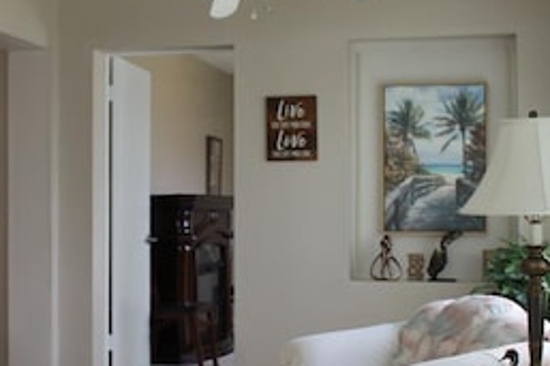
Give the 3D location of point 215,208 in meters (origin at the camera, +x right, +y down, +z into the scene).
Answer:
(-0.48, 0.21, 8.74)

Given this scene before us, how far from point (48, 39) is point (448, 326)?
3223 millimetres

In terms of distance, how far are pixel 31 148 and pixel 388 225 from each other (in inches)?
85.4

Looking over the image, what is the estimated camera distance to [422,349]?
4547mm

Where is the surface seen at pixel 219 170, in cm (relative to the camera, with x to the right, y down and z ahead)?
(-54, -12, 1063)

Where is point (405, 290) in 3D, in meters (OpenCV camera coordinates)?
(0.73, 0.60, 6.25)

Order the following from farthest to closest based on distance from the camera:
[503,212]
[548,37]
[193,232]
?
[193,232]
[548,37]
[503,212]

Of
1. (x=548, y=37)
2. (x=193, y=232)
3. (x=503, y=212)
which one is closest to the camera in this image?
(x=503, y=212)

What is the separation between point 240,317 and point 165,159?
3.03 meters

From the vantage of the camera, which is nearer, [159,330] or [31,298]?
[31,298]

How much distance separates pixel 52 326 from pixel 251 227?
1344mm

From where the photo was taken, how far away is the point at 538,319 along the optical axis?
3566 millimetres

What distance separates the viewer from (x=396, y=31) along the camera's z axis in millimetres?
6297

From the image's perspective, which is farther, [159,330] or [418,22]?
[159,330]

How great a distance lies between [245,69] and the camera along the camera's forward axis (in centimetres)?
646

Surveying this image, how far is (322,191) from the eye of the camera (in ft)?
20.9

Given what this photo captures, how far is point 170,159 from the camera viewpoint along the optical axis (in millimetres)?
9286

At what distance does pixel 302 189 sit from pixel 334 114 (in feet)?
1.54

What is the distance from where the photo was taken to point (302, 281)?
6.36m

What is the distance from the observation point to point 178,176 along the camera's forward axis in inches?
373

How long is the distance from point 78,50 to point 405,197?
2144 mm

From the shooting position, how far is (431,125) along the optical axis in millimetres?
6400
